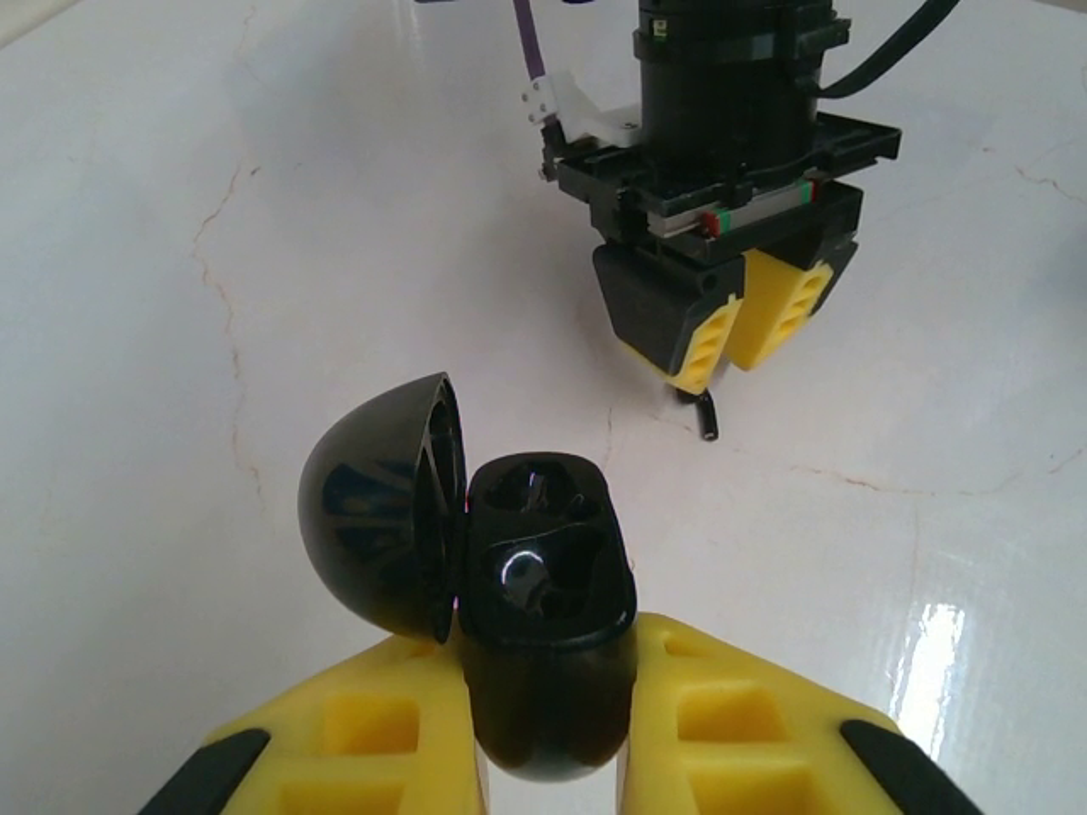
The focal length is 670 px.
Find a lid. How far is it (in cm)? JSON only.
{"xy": [382, 476], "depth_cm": 7.8}
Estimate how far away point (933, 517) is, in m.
0.277
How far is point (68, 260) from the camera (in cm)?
34.6
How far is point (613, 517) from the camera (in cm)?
9.0
